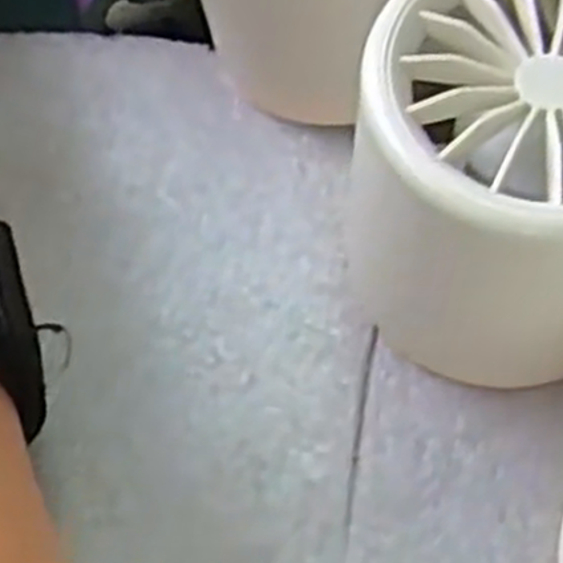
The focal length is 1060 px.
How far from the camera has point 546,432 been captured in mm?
183

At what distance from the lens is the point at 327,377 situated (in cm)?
18.9

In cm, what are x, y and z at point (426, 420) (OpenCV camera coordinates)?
(2.6, 2.4, 18.4)

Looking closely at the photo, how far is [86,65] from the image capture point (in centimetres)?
23.4

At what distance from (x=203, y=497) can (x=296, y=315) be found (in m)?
0.039

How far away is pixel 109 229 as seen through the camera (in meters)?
0.209

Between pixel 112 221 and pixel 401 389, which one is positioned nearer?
pixel 401 389

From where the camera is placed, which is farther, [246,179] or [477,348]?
[246,179]

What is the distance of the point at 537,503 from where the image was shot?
0.177 metres

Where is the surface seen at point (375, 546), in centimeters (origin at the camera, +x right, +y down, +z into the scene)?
(1.6, 4.5, 17.7)

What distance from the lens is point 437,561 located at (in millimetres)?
175

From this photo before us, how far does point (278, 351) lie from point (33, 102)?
0.261 ft

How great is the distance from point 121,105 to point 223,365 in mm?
66

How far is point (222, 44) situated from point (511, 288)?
0.101 metres

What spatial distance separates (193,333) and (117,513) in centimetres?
3.7

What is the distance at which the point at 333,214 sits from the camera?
0.205 m

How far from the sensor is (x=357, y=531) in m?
0.178

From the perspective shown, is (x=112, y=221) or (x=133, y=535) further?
(x=112, y=221)

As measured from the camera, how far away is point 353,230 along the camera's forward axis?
0.664ft

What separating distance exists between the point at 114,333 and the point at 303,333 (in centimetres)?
3.5

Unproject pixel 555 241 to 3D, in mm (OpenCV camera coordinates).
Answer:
(37, -5, 143)
